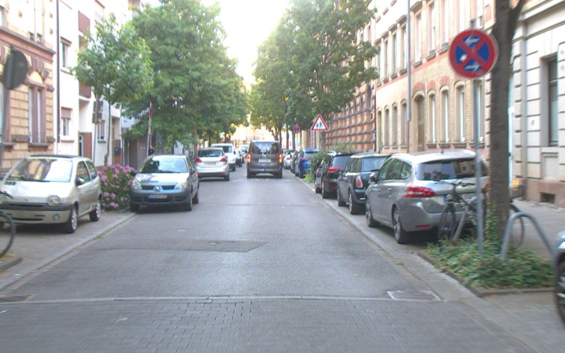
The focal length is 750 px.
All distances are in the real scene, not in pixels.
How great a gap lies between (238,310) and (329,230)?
24.6ft

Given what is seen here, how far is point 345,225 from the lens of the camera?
15.8 metres

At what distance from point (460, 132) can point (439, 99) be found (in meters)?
2.61

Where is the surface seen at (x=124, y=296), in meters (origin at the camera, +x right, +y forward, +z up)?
(-1.77, 8.42, -1.28)

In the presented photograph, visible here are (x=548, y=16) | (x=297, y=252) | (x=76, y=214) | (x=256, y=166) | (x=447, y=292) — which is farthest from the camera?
(x=256, y=166)

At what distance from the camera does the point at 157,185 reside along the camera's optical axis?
19.2 metres

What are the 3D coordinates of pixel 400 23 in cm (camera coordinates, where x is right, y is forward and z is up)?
(568, 3570, 700)

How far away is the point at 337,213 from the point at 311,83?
53.1ft

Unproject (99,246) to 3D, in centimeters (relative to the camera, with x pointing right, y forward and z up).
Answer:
(-317, 1300, -115)

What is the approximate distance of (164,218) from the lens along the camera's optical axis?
17.4 meters

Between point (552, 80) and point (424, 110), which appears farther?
point (424, 110)

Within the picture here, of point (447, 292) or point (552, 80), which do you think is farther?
point (552, 80)

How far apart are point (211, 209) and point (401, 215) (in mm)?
7921

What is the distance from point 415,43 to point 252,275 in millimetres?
24794

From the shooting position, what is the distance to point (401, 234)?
41.9ft

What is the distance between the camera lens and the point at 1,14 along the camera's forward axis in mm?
24006

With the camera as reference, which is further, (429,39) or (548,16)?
(429,39)

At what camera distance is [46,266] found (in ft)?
35.6

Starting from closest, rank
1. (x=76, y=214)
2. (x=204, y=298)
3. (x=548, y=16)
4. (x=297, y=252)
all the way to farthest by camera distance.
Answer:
(x=204, y=298) < (x=297, y=252) < (x=76, y=214) < (x=548, y=16)

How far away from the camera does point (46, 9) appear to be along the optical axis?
28579mm

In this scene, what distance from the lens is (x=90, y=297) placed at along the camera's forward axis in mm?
8330

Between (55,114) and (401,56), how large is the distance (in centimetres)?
1636

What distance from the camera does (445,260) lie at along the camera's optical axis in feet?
32.5
